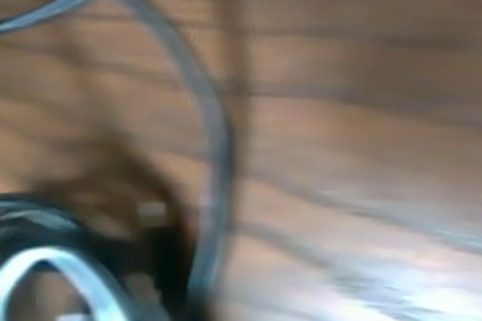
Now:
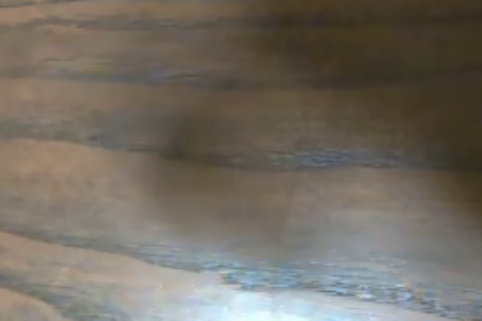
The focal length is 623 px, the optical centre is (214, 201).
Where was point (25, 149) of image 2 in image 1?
[316, 111]
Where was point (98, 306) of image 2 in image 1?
[362, 278]
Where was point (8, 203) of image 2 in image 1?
[289, 163]
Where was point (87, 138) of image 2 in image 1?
[387, 106]
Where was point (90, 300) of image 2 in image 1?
[363, 272]
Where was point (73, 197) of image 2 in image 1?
[362, 165]
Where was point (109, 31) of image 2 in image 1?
out of view
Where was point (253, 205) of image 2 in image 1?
out of view
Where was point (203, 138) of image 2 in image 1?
out of view
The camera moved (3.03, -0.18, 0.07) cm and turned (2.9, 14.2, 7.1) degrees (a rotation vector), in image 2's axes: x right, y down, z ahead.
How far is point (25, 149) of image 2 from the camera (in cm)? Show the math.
In image 1: (316, 111)
Lens distortion: small
Corrected for the turn = (316, 111) rotated by (-2.9, -14.2, -7.1) degrees = (151, 141)
Parallax in x = 151 − 25 = 126 px
Pixels from centre = 151 − 214 = -63 px
Depth = (focal length × move right − pixels from centre × move ahead) / parallax = (623 × 3.03 − (-63) × 0.07) / 126 = (1887.69 − (-4.41)) / 126 = 1892.1 / 126 = 15.0 cm
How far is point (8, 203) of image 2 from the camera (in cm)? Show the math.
In image 1: (289, 163)
Lens distortion: small
Corrected for the turn = (289, 163) rotated by (-2.9, -14.2, -7.1) degrees = (131, 195)
Parallax in x = 131 − 8 = 123 px
Pixels from centre = 131 − 214 = -83 px
Depth = (focal length × move right − pixels from centre × move ahead) / parallax = (623 × 3.03 − (-83) × 0.07) / 123 = (1887.69 − (-5.81)) / 123 = 1893.5 / 123 = 15.4 cm
